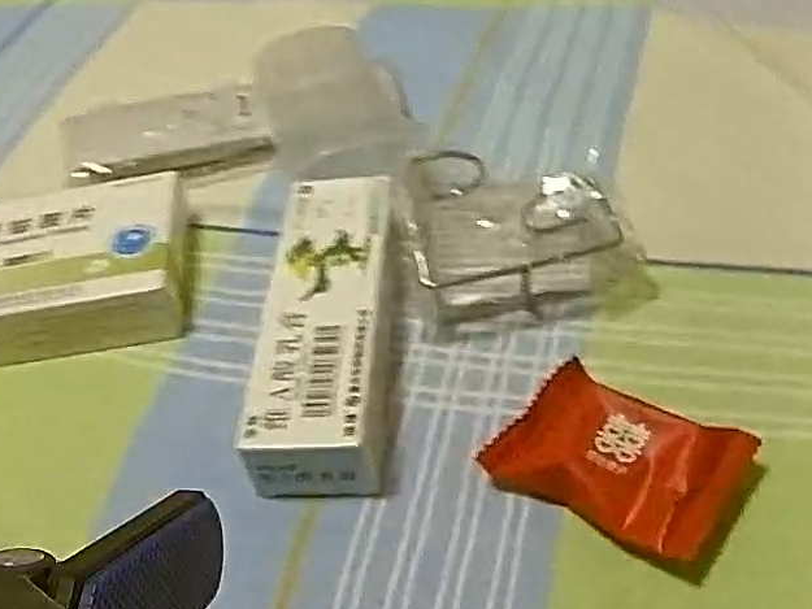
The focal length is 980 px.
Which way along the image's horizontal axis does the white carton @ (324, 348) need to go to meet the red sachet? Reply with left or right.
right
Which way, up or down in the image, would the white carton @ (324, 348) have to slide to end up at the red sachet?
down
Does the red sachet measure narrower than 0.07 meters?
yes
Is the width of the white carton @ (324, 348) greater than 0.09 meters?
no
